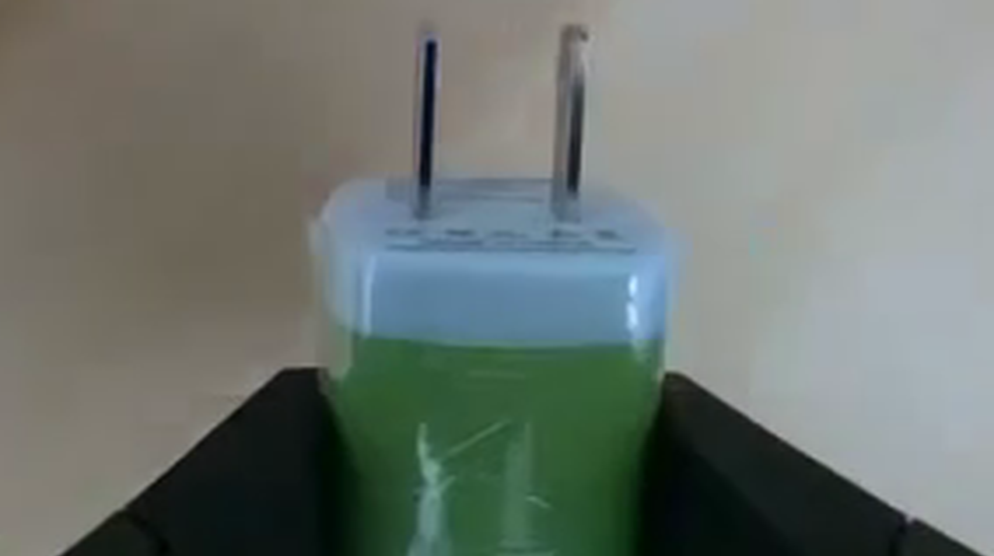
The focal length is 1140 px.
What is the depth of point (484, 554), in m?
0.095
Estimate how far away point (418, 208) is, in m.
0.103
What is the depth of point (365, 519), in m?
0.095
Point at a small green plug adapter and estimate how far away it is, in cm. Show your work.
Position in the image: (488, 407)
Edges: (332, 328), (663, 360)
Size in the image = sqrt((663 - 332)**2 + (360 - 328)**2) = 333 px
Real size ~ 2.8 cm
Distance = focal length * real size / size in the image = 1140 * 2.8 / 333 = 9.6 cm
